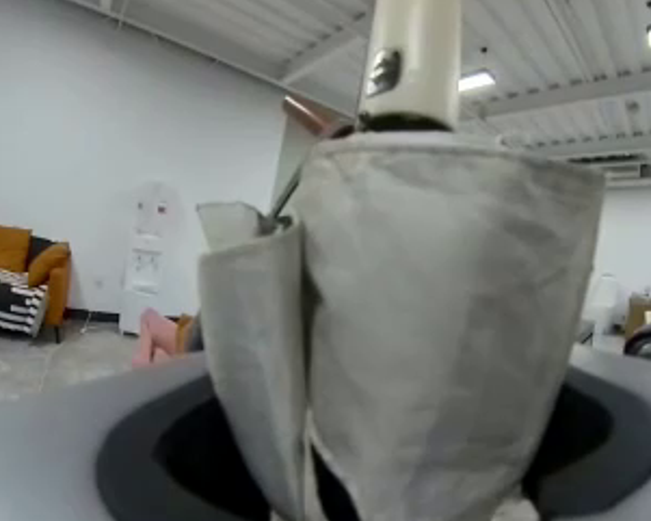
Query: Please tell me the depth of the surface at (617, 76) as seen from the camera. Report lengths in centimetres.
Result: The depth is 192.6 cm.
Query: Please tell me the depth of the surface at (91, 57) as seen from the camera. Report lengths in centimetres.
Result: The depth is 218.6 cm.
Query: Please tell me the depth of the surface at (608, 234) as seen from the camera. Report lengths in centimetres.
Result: The depth is 399.1 cm.
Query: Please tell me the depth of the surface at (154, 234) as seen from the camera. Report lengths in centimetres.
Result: The depth is 267.0 cm.
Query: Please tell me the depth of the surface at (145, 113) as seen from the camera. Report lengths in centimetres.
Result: The depth is 256.3 cm.
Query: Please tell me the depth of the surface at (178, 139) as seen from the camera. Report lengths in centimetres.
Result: The depth is 277.6 cm.
